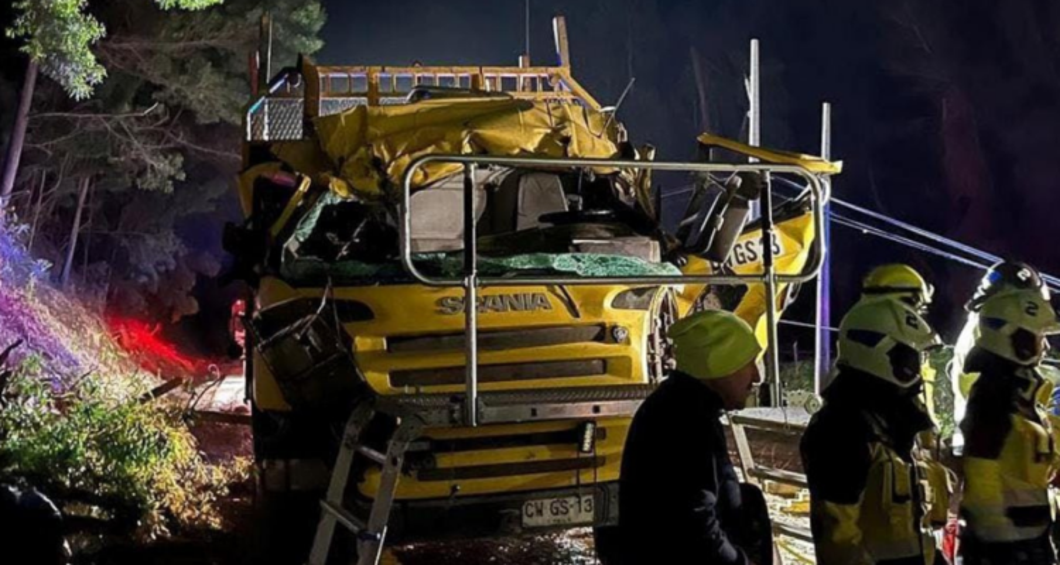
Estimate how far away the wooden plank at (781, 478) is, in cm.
558.4
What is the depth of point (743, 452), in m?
5.82
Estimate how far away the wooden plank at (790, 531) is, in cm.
554.3
